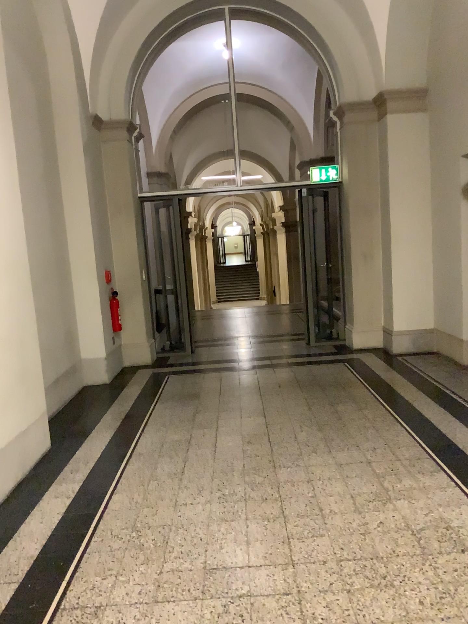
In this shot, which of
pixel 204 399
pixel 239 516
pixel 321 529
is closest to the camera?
pixel 321 529

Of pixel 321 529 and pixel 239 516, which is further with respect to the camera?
pixel 239 516

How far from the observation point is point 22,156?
3.83m

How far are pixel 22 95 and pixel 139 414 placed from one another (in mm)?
2757

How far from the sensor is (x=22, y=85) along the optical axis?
399 centimetres

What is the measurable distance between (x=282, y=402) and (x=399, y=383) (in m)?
1.18

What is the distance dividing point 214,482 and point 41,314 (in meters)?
2.42

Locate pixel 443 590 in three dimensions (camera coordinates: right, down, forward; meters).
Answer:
(0.86, 1.16, 2.11)

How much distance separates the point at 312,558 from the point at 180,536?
0.68 meters

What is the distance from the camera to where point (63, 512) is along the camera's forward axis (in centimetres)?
296

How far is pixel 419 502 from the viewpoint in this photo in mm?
2795

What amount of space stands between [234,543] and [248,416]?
182 centimetres

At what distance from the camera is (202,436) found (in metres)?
3.97

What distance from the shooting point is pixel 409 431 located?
147 inches

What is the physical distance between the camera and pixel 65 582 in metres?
2.31

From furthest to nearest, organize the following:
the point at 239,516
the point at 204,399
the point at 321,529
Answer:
the point at 204,399 → the point at 239,516 → the point at 321,529

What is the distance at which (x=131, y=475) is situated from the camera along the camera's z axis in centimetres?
337

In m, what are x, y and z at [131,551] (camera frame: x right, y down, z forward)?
(-0.49, 1.20, 2.53)

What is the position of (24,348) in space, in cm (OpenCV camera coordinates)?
(-145, 30, 360)

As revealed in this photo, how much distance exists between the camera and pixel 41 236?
16.1 ft

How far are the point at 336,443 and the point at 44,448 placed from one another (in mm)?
2149
